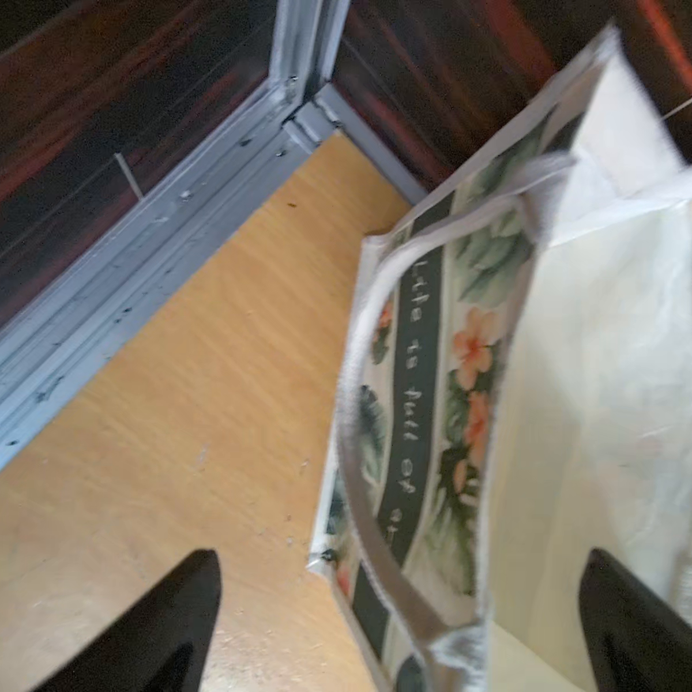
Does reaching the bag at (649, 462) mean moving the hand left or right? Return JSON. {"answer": "right"}
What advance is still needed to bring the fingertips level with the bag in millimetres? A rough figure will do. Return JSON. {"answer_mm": 125}
